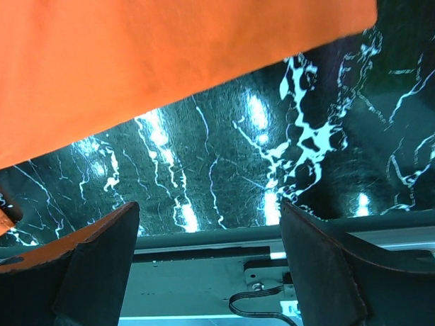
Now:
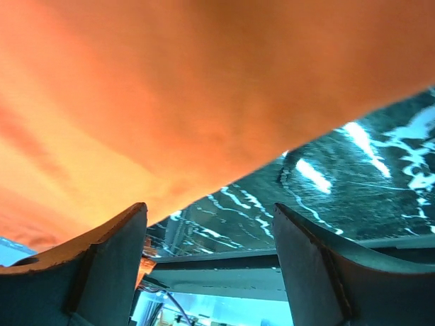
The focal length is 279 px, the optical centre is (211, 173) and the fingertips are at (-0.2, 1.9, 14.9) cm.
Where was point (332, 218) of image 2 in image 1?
[222, 205]
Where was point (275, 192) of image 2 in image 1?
[201, 176]
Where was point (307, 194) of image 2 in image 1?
[218, 182]
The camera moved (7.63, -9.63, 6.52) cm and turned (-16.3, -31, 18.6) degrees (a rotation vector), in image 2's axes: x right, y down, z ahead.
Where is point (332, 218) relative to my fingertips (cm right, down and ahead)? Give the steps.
Match in image 1: (222, 205)
Lens distortion: small
Corrected for the turn = (222, 205) rotated by (16.3, 31, -18.6) degrees = (391, 87)
Shift in y = 87 - 218 = -131 px
Pixels from centre = 87 - 173 = -86 px
Depth = (focal length · move down - pixels from centre · move ahead) / shift = (279 · (-9.63) - (-86) · 6.52) / (-131) = (-2686.77 - (-560.72)) / (-131) = -2126.05 / (-131) = 16.2 cm
Right of the camera = (x - centre x) · depth / focal length = (332 - 211) · 16.2 / 279 = 7.0 cm
Down from the camera = (y - centre y) · depth / focal length = (218 - 173) · 16.2 / 279 = 2.6 cm
Offset = (right, down, depth) - fingertips = (7.0, 2.6, 16.2) - (-0.2, 1.9, 14.9) = (7.2, 0.7, 1.3) cm
Is that point where the fingertips would close? no
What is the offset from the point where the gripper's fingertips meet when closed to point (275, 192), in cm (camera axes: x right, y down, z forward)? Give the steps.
Match in image 1: (201, 176)
Lens distortion: small
Corrected for the turn = (201, 176) rotated by (16.3, 31, -18.6) degrees = (353, 64)
Shift in y = 64 - 192 = -128 px
Pixels from centre = 64 - 173 = -109 px
Depth = (focal length · move down - pixels from centre · move ahead) / shift = (279 · (-9.63) - (-109) · 6.52) / (-128) = (-2686.77 - (-710.68)) / (-128) = -1976.09 / (-128) = 15.4 cm
Right of the camera = (x - centre x) · depth / focal length = (275 - 211) · 15.4 / 279 = 3.5 cm
Down from the camera = (y - centre y) · depth / focal length = (192 - 173) · 15.4 / 279 = 1.0 cm
Offset = (right, down, depth) - fingertips = (3.5, 1.0, 15.4) - (-0.2, 1.9, 14.9) = (3.7, -0.9, 0.5) cm
Is that point where the fingertips would close? maybe
